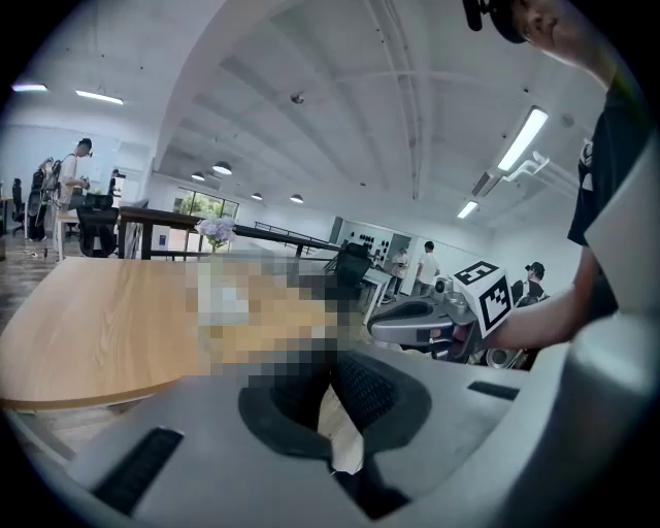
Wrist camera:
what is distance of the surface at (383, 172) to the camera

411.9 centimeters

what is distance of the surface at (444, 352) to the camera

18.0 centimeters

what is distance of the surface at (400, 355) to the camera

8.0 centimeters

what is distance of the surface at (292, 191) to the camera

622.9 centimeters

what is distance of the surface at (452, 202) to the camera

393.8 centimeters

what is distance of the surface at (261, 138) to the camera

334.5 centimeters

